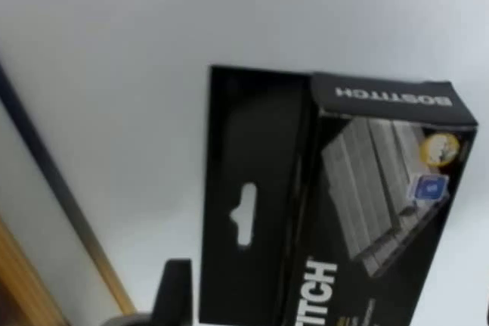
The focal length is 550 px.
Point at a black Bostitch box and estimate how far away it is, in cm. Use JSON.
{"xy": [343, 147], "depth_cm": 15.0}
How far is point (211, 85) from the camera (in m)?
0.169
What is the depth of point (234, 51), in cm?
16.4
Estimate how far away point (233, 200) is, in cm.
19.1
